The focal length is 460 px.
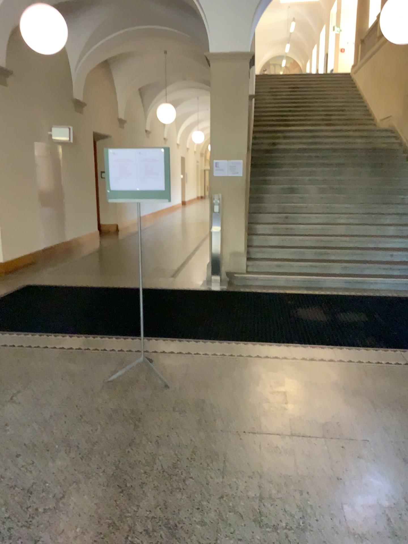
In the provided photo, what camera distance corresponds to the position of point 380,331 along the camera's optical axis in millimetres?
4590

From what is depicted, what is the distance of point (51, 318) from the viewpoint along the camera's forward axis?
4.85 metres

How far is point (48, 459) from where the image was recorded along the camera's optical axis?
2574 mm

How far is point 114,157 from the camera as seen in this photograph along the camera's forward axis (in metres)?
3.35

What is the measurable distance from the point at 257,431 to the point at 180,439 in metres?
0.49

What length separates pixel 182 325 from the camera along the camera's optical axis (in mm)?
4730

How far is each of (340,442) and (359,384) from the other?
0.84 metres

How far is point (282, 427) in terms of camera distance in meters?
2.92

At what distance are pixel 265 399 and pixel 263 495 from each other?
1.00 metres

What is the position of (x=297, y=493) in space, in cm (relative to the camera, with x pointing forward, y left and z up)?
(232, -48, -116)

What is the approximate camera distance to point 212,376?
3.66 meters

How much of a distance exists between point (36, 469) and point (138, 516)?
2.25 feet

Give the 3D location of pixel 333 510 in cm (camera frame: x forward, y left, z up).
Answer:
(221, -63, -118)

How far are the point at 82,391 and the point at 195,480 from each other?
1318 mm

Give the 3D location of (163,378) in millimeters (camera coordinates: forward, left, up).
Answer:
(3609, 314, -890)

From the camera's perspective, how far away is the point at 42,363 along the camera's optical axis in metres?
3.88

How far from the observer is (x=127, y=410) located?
312cm
